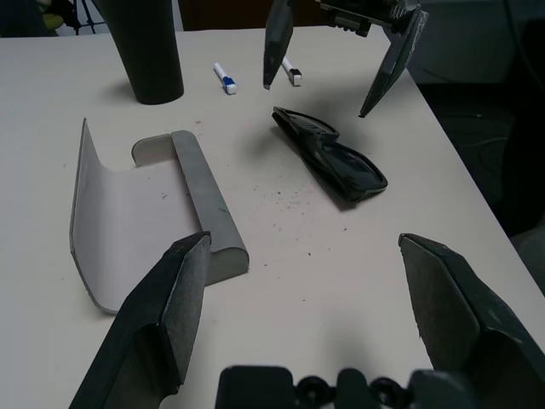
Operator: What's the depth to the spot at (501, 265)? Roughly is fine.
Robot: Relative to the camera, the spot at (501, 265) sits at a depth of 18 centimeters.
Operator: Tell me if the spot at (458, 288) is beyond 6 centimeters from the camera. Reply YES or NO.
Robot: YES.
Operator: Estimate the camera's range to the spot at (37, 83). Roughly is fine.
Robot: The camera sees the spot at (37, 83) at a depth of 48 centimeters.
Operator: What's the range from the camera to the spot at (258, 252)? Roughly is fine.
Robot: The spot at (258, 252) has a depth from the camera of 21 centimeters.
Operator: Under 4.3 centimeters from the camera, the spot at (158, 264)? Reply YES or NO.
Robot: NO.
